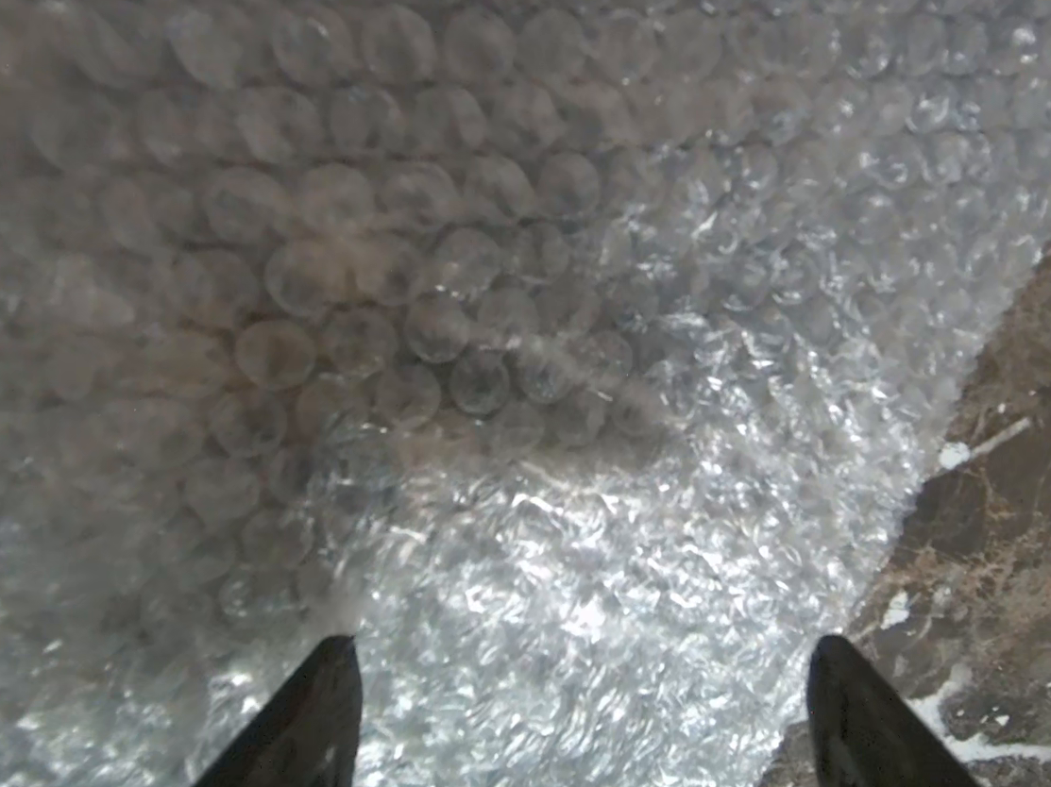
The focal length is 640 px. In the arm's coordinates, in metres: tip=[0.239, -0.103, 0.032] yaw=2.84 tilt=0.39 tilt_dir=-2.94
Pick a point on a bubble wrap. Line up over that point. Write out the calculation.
Bubble wrap: at (385, 182)
Where the gripper would land: (537, 572)
Gap right in the image ≈ -0.021 m
Gap up in the image ≈ 0.067 m
Image right, in the arm's axes = (cos(yaw), sin(yaw)) = (cos(2.84), sin(2.84)) = (-0.955, 0.297)
Image up, in the arm's axes = (-sin(yaw), cos(yaw)) = (-0.297, -0.955)
Move = gap right × image right + gap up × image up = -0.021 × (-0.955, 0.297) + 0.067 × (-0.297, -0.955) = (0.000, -0.070) m
Goal = tip + move = (0.239, -0.103) + (0.000, -0.070) = (0.239, -0.173) m
Length of the move = √(0.000² + (-0.070)²) = 0.070 m
Lined up before moving (within 0.02 m)? 0.070 ≥ 0.02, so no
